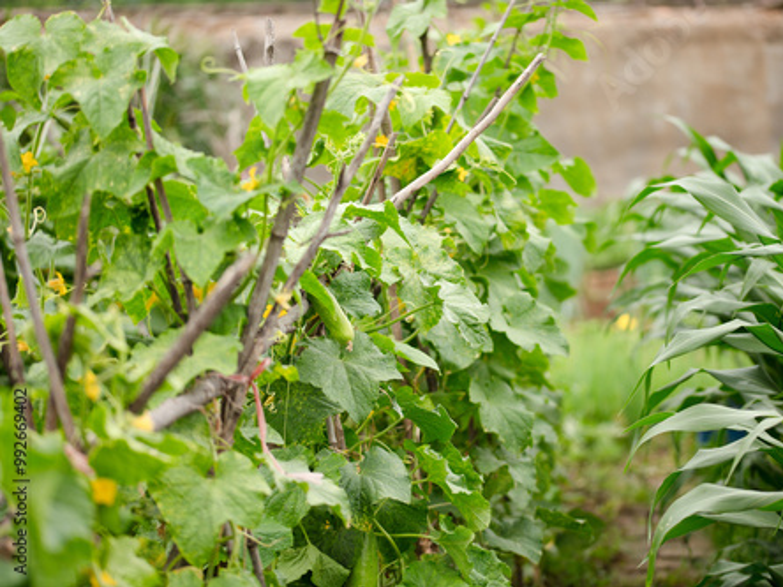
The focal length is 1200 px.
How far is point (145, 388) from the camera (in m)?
1.695
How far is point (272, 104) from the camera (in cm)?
174.2
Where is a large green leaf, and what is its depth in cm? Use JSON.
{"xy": [208, 503], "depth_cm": 171.0}
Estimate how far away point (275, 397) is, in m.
2.170
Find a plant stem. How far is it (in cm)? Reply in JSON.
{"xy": [78, 284], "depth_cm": 176.2}
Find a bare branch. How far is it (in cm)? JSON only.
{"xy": [307, 256], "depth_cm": 185.8}
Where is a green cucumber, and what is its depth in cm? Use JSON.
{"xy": [328, 309], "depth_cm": 204.1}
